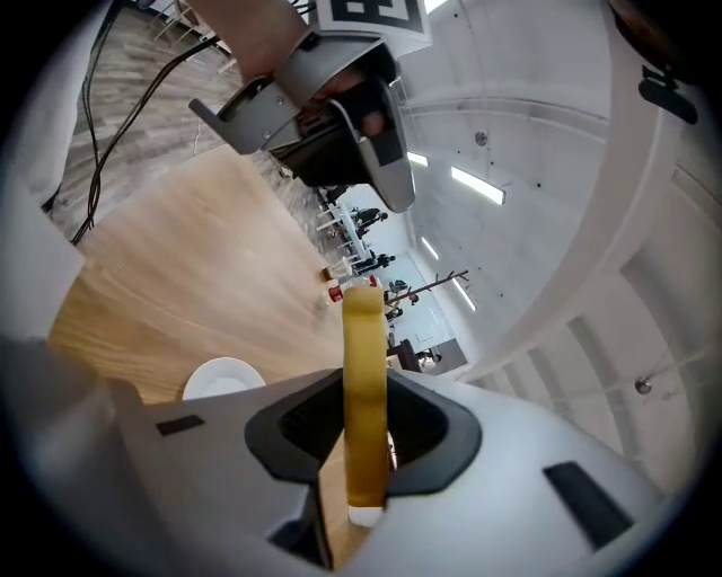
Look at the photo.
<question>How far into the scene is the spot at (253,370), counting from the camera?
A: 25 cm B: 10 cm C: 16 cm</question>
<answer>A</answer>
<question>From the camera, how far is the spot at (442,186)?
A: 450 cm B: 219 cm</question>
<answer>A</answer>
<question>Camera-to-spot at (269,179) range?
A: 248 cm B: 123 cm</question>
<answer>A</answer>
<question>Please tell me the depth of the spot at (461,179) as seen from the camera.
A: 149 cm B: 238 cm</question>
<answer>B</answer>
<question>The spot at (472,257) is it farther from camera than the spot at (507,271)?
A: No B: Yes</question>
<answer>B</answer>
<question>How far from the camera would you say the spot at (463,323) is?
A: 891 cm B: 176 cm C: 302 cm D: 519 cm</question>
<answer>D</answer>
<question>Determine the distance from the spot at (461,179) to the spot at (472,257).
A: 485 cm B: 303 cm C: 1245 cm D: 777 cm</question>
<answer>B</answer>
